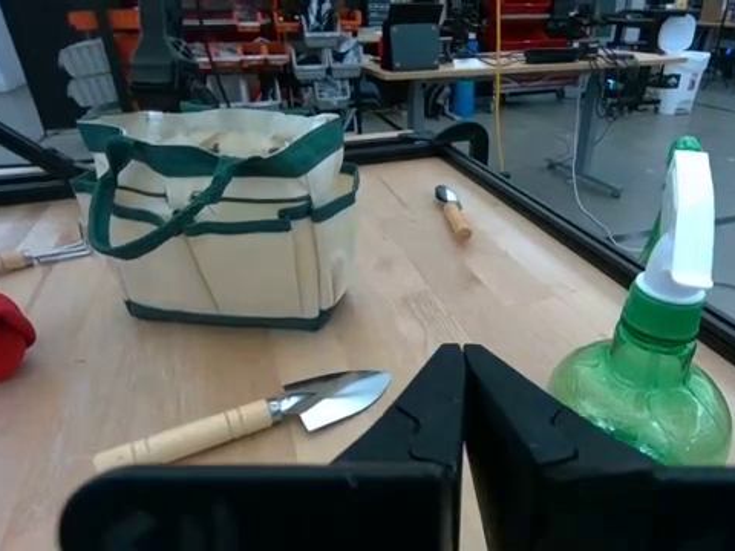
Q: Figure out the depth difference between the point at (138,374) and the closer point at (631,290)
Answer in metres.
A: Approximately 0.149 metres.
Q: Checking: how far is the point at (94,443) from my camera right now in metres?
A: Close to 0.303 metres.
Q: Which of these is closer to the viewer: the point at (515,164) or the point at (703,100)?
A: The point at (515,164), I think.
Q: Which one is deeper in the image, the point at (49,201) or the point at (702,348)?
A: the point at (49,201)
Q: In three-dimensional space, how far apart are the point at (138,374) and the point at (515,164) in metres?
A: Roughly 3.487 metres.
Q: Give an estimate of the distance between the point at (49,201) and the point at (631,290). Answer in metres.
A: I'd say 0.706 metres.
